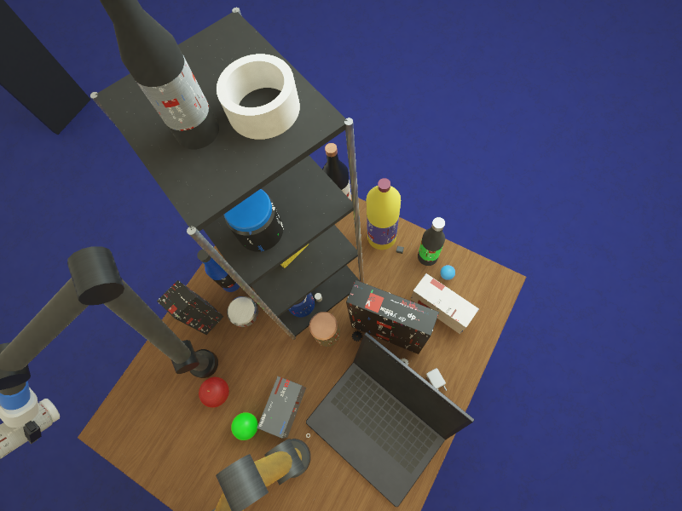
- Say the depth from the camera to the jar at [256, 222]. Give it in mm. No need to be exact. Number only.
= 686
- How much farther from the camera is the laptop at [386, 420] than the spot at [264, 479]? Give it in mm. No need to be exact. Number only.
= 307
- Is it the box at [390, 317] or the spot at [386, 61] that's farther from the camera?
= spot at [386, 61]
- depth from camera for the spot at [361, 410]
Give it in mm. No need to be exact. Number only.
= 1114
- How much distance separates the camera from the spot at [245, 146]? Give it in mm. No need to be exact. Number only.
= 569
